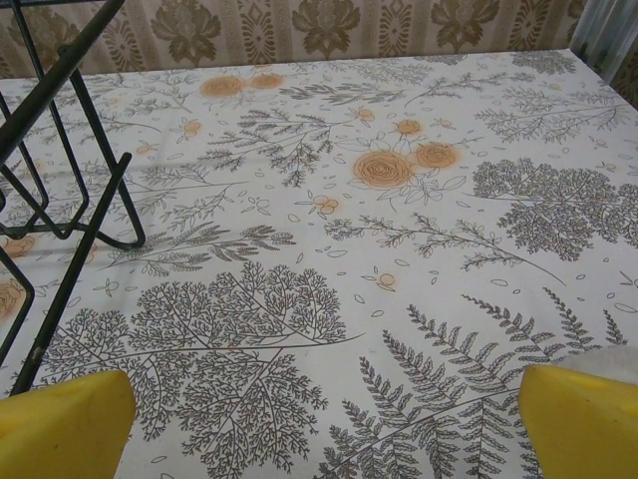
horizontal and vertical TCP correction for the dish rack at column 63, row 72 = 91 mm left, 68 mm up
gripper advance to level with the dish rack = 78 mm
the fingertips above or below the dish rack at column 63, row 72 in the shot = below
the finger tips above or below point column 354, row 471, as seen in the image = above
